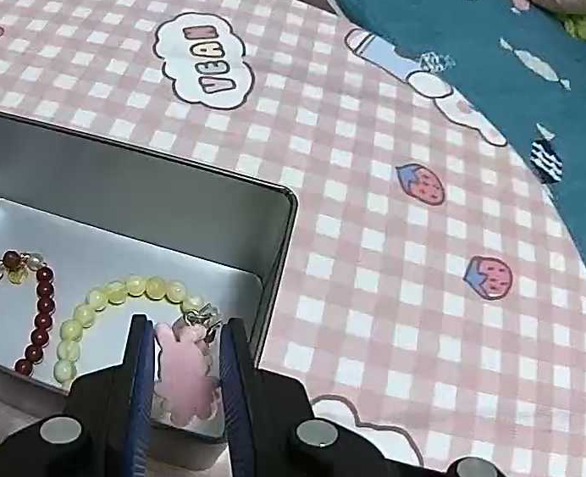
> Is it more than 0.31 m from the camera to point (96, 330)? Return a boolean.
false
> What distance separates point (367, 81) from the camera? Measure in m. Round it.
0.34 m
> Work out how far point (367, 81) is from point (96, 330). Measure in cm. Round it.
23 cm
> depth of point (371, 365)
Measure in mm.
232 mm
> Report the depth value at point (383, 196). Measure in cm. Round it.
29 cm
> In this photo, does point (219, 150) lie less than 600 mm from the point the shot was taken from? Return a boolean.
true
